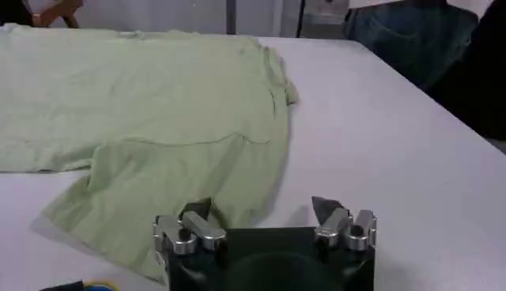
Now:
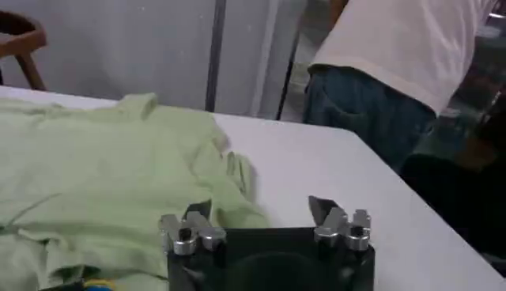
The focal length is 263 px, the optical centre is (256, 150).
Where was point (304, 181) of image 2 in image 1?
[315, 61]
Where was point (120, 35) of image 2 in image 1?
out of view
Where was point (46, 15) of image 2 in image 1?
out of view
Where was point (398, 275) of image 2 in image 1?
[376, 104]
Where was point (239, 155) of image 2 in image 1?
[264, 46]
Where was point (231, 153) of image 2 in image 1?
[259, 44]
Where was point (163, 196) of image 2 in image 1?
[215, 68]
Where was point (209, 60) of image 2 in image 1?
out of view
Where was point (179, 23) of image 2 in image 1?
out of view
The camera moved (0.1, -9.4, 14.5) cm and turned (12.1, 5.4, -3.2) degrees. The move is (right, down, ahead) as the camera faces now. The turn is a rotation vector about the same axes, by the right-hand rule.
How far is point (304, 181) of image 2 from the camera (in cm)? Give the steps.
Same point in image 1: (315, 61)
Lens distortion: small
Corrected for the turn = (315, 61) rotated by (-12.1, -5.4, 3.2) degrees = (290, 123)
Parallax in y = 123 − 181 = -58 px
Pixels from centre = 123 − 150 = -27 px
Depth = (focal length × move down − pixels from centre × move ahead) / parallax = (263 × (-9.4) − (-27) × 14.5) / (-58) = (-2472.2 − (-391.5)) / (-58) = -2080.7 / (-58) = 35.9 cm
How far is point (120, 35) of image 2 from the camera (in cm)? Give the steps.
Same point in image 1: out of view, so can't triangulate
Depth ≈ 151.9 cm
